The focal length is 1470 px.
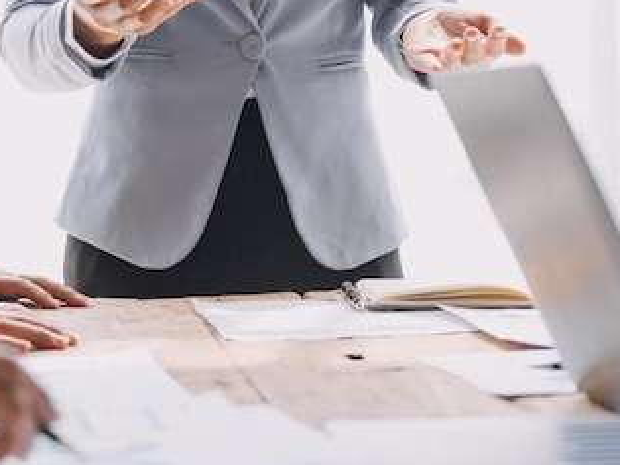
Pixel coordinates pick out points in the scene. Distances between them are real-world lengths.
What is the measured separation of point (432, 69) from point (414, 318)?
44cm

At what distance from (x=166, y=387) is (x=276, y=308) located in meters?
0.58

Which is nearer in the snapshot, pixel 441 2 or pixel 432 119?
pixel 441 2

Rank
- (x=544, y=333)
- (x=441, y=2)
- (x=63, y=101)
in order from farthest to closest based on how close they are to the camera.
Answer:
(x=63, y=101)
(x=441, y=2)
(x=544, y=333)

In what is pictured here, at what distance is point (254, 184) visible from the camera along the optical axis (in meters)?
2.28

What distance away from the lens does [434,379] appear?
1.21m

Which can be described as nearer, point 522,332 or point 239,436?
point 239,436

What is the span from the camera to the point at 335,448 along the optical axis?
2.99 ft

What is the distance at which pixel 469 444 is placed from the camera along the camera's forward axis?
0.94m

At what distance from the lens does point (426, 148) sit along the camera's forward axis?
140 inches

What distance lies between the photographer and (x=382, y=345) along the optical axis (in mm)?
1422

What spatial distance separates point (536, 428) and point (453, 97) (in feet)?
0.96

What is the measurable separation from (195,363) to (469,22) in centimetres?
87

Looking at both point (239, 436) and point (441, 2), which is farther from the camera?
point (441, 2)

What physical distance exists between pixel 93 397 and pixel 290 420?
0.18 meters

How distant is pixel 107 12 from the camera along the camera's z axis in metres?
1.88

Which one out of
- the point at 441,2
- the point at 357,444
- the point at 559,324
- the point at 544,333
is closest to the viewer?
the point at 357,444

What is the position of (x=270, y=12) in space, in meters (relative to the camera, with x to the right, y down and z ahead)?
(-0.06, -0.33, 2.25)

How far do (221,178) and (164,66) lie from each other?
0.19m

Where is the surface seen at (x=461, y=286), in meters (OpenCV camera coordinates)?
(0.18, 0.06, 1.75)

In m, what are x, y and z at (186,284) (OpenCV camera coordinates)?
(-0.19, 0.08, 2.28)

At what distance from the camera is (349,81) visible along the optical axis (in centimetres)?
229

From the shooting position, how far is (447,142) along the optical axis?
3578 millimetres
